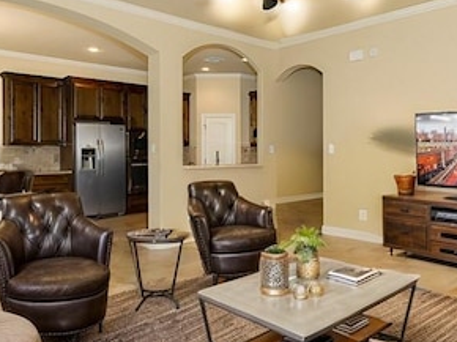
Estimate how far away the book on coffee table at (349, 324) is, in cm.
263.5
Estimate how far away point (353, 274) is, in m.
2.67
